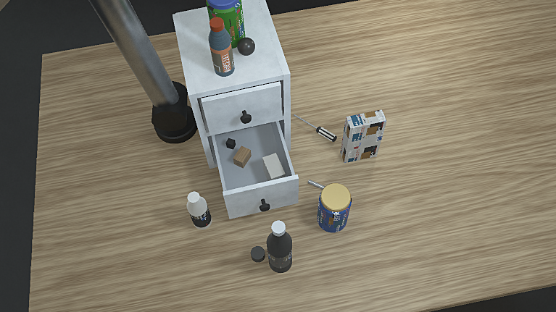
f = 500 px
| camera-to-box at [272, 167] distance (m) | 1.3 |
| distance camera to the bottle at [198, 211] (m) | 1.2 |
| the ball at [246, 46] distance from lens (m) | 1.2 |
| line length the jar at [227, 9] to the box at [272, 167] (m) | 0.4 |
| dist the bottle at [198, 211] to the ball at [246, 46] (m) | 0.4 |
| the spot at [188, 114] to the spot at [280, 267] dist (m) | 0.5 |
